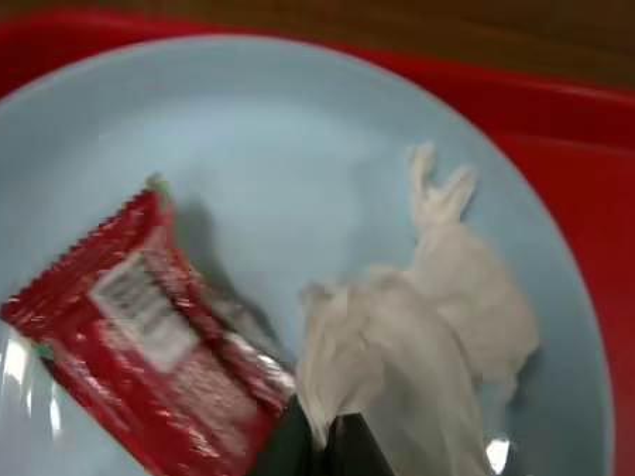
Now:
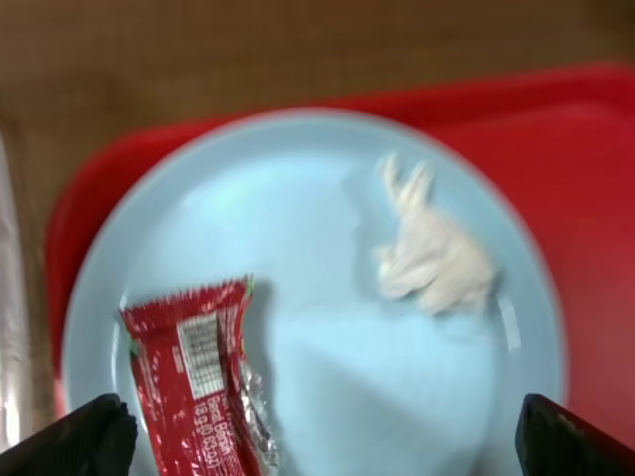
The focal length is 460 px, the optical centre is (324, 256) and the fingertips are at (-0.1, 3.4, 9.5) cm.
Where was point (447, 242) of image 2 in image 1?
[484, 283]
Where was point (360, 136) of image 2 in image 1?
[395, 103]
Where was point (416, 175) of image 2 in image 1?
[455, 181]
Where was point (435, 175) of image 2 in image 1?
[476, 190]
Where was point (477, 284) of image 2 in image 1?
[513, 355]
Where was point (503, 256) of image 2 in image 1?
[547, 323]
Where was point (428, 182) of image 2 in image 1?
[467, 195]
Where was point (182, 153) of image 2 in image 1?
[134, 49]
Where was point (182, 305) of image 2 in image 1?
[83, 263]
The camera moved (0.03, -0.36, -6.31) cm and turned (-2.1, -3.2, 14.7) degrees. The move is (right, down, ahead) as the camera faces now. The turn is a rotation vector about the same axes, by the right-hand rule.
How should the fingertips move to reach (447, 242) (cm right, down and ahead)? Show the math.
Same point in image 1: (484, 283)
Lens distortion: small
Without the rotation = (484, 283) rotated by (2.1, 3.2, -14.7) degrees = (513, 221)
Parallax in x = 513 - 447 = 66 px
Pixels from centre = 513 - 324 = 189 px
Depth = (focal length * move right - pixels from centre * move ahead) / parallax = (460 * 0.03 - 189 * (-6.31)) / 66 = (13.8 - (-1192.59)) / 66 = 1206.39 / 66 = 18.3 cm
Right of the camera = (x - centre x) * depth / focal length = (447 - 324) * 18.3 / 460 = 4.9 cm
Down from the camera = (y - centre y) * depth / focal length = (242 - 256) * 18.3 / 460 = -0.6 cm
From the fingertips = (right, down, depth) - fingertips = (4.9, -0.6, 18.3) - (-0.1, 3.4, 9.5) = (5.0, -4.0, 8.8) cm
If I closed now, would that point be between the fingertips? no
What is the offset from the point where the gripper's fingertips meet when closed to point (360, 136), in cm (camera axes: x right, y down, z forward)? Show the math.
Same point in image 1: (395, 103)
Lens distortion: small
Without the rotation = (395, 103) rotated by (2.1, 3.2, -14.7) degrees = (378, 66)
Parallax in y = 66 - 136 = -70 px
Pixels from centre = 66 - 256 = -190 px
Depth = (focal length * move down - pixels from centre * move ahead) / parallax = (460 * (-0.36) - (-190) * (-6.31)) / (-70) = (-165.6 - 1198.9) / (-70) = -1364.5 / (-70) = 19.5 cm
Right of the camera = (x - centre x) * depth / focal length = (360 - 324) * 19.5 / 460 = 1.5 cm
Down from the camera = (y - centre y) * depth / focal length = (136 - 256) * 19.5 / 460 = -5.1 cm
From the fingertips = (right, down, depth) - fingertips = (1.5, -5.1, 19.5) - (-0.1, 3.4, 9.5) = (1.6, -8.5, 10.0) cm
If I closed now, would that point be between the fingertips? no
